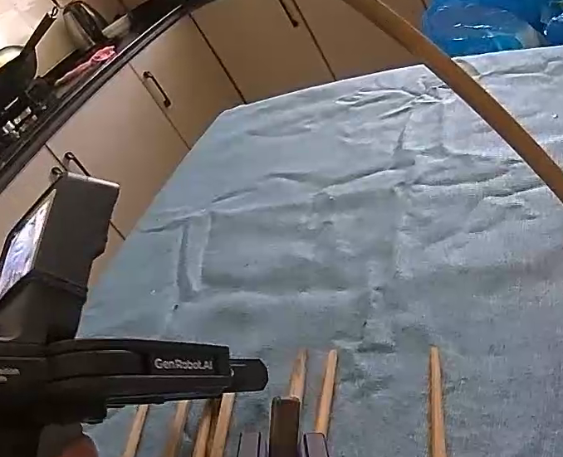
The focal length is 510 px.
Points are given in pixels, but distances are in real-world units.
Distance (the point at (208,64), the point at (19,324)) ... 161.9 cm
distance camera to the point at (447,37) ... 66.0 cm
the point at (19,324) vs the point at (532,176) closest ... The point at (19,324)
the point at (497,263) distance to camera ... 28.8 cm
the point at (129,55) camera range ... 137.8 cm
